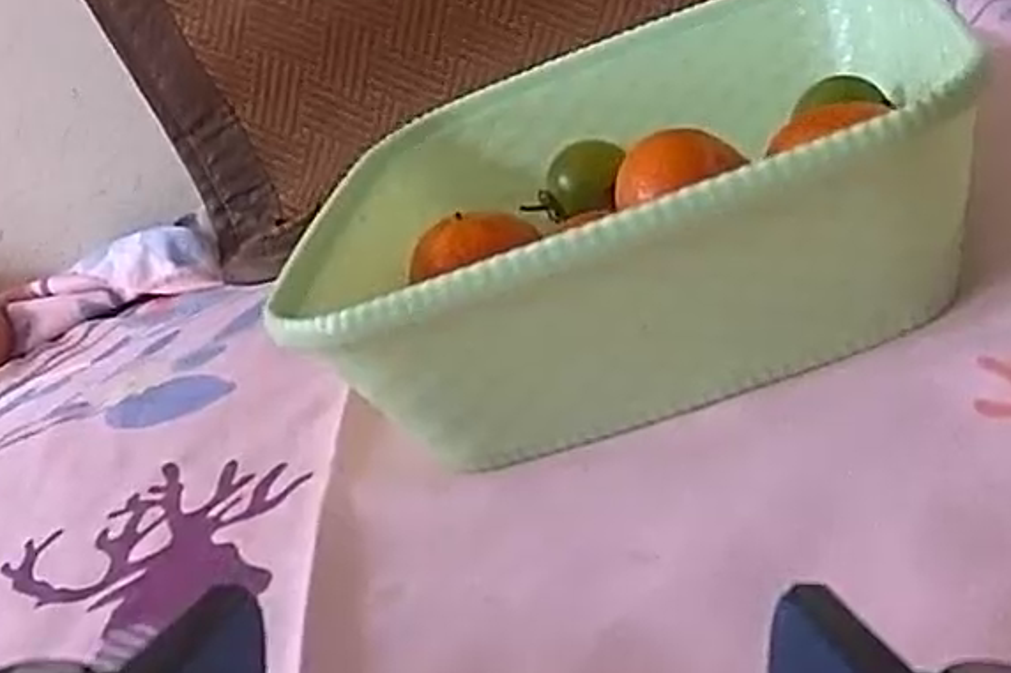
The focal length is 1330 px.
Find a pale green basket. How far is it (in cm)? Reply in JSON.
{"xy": [810, 257], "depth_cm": 25.5}
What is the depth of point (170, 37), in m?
0.608
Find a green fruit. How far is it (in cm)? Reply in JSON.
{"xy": [575, 177], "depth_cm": 38.4}
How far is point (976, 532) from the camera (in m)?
0.208
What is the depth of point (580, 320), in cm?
26.5
